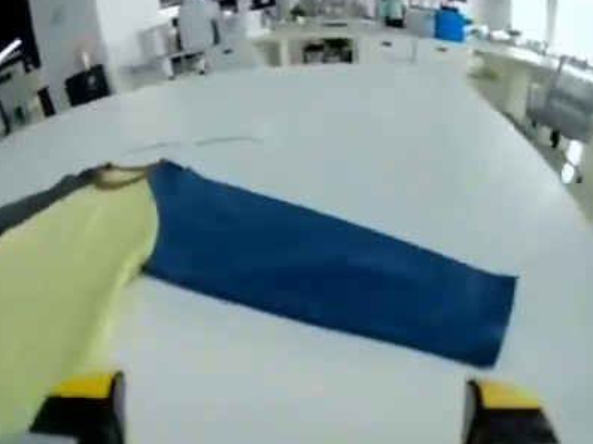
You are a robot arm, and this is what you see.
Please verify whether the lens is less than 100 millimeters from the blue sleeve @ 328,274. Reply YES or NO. NO
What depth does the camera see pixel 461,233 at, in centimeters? 25.7 centimeters
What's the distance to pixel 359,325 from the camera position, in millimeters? 198 millimeters
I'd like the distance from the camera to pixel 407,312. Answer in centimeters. 20.1 centimeters
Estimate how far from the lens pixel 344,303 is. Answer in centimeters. 21.6 centimeters
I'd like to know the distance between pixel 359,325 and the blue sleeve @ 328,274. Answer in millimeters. 52 millimeters
